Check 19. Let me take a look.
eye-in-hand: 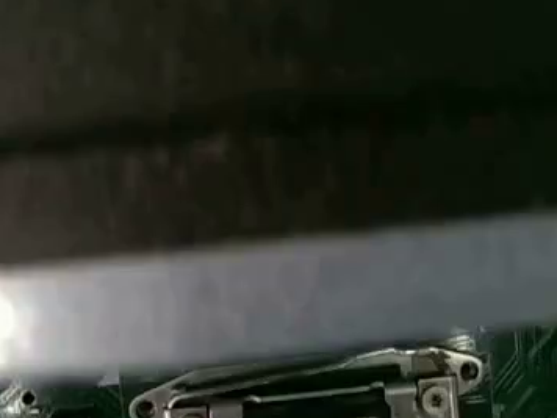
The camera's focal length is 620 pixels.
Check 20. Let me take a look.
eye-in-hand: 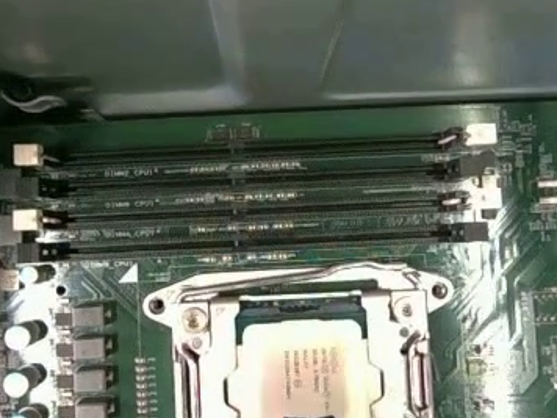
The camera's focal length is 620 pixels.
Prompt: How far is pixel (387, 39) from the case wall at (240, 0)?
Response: about 1.7 inches

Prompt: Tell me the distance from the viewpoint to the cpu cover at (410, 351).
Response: about 8.0 inches

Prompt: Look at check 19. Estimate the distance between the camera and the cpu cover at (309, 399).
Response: about 6.9 inches

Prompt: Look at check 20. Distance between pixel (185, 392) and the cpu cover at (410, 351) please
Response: about 2.9 inches

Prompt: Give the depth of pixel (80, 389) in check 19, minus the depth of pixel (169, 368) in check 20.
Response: -1.2 inches

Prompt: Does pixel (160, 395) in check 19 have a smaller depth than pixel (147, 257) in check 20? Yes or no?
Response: yes

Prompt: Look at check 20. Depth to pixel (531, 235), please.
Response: about 8.3 inches

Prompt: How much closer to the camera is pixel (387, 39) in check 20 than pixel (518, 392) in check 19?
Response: 1.4 inches

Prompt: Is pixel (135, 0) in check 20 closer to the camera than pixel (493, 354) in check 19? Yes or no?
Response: yes

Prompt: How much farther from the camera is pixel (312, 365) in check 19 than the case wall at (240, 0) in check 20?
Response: 2.1 inches

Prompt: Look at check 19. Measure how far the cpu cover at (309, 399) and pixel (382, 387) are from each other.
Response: about 0.8 inches

